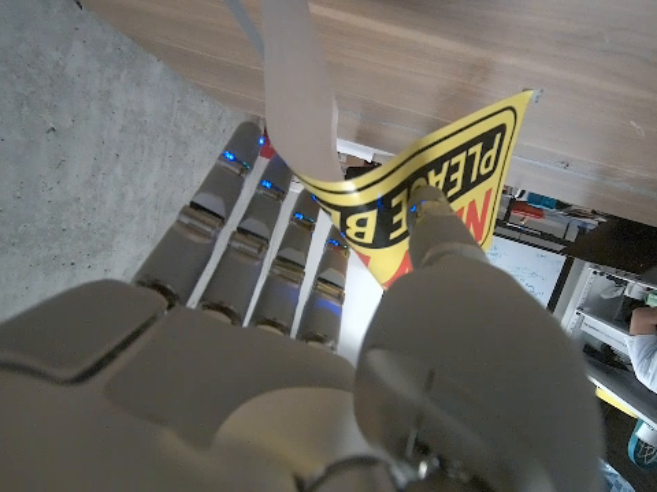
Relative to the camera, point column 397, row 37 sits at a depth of 24 cm.
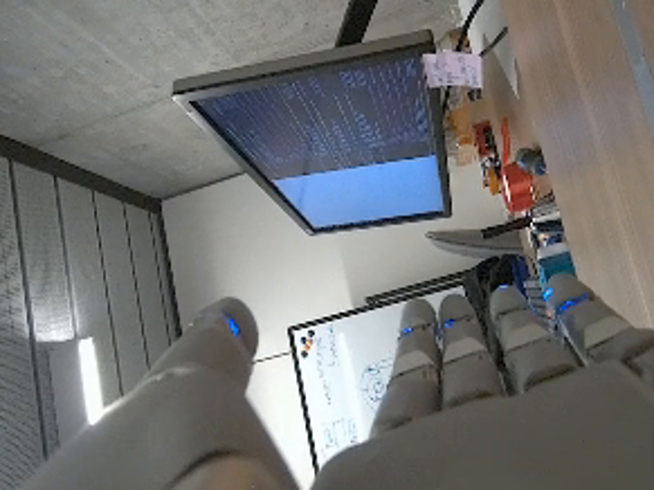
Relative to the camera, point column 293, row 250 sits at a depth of 258 cm.
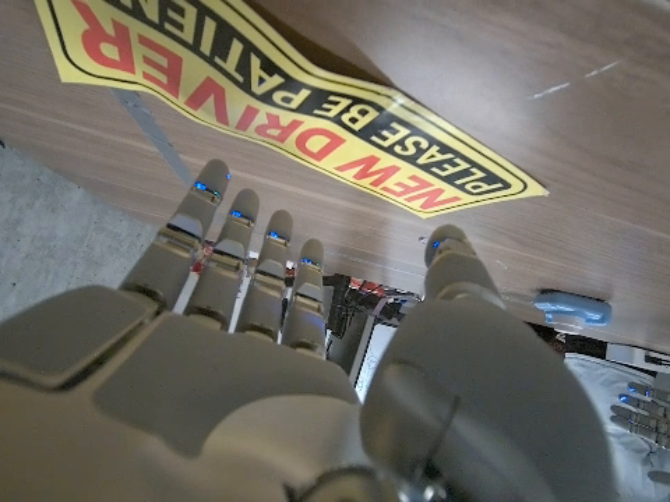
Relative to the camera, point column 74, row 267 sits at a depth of 52 cm.
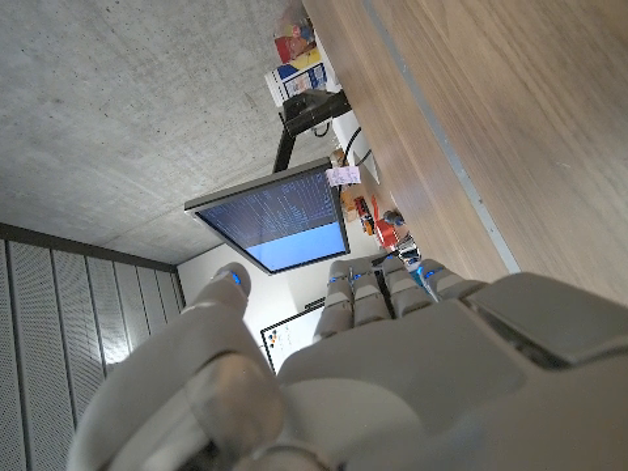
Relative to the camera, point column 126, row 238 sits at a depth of 190 cm.
